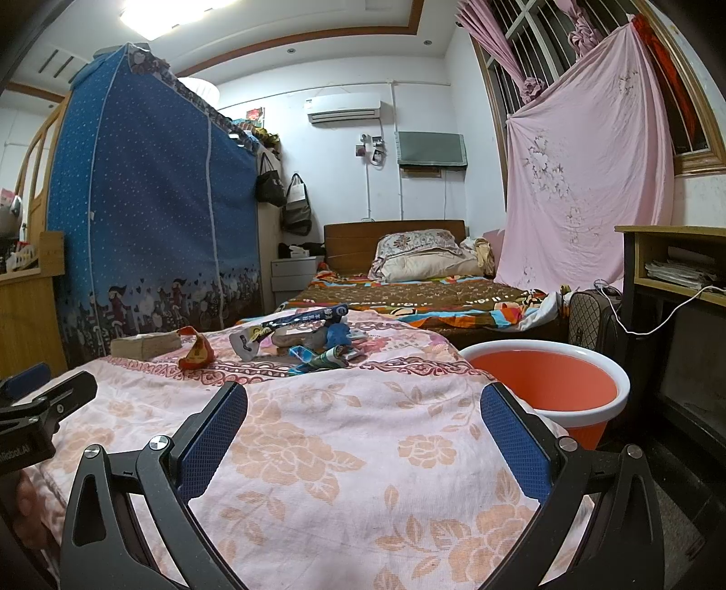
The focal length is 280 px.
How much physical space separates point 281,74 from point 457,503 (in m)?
3.87

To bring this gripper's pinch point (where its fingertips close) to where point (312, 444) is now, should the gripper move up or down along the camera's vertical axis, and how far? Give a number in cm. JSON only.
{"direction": "down", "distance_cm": 5.4}

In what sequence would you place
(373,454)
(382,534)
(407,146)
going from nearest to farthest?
(382,534) → (373,454) → (407,146)

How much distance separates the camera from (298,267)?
2.39 metres

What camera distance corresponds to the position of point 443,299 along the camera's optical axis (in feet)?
4.42

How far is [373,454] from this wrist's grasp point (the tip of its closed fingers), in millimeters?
60

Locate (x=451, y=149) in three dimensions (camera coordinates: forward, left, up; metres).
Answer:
(2.496, -0.960, 1.609)

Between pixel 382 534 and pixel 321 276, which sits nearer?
pixel 382 534

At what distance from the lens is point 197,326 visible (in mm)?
1158

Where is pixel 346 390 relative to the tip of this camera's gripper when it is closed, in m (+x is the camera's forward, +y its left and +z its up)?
(0.086, 0.011, -0.034)

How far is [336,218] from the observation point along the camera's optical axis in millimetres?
2764

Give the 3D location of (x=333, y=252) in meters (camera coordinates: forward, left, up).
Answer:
(2.720, 0.258, 0.499)

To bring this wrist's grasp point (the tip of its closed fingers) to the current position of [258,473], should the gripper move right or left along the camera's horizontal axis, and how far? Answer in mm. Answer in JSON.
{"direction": "left", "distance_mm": 59}

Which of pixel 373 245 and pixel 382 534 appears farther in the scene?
pixel 373 245

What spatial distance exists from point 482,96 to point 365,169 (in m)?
1.41

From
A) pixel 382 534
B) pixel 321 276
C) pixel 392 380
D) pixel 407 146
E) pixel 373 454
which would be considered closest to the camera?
pixel 382 534

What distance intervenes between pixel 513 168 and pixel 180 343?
2.10 metres

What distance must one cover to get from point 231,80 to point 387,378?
13.499 ft

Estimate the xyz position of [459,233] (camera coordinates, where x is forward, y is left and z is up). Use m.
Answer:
(2.642, -1.010, 0.705)

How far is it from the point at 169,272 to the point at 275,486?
1.16 m

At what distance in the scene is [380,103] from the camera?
2499 millimetres

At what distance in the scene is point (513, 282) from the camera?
1616 mm

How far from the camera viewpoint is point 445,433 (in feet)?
0.56

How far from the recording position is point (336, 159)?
2653mm

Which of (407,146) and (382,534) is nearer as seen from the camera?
(382,534)

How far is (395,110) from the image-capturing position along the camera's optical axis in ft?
8.28

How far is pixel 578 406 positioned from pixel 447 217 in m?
2.65
